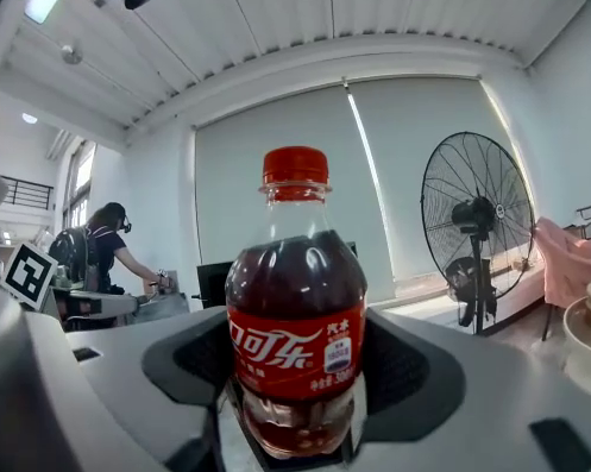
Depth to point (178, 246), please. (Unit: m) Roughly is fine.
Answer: Approximately 1.48m
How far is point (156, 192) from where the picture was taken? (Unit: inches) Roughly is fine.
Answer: Approximately 62in
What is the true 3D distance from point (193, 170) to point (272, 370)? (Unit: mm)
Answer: Approximately 2107mm
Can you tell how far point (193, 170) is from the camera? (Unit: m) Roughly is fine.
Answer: Approximately 1.71m
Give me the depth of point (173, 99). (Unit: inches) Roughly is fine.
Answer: Approximately 59in
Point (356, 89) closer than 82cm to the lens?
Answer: No
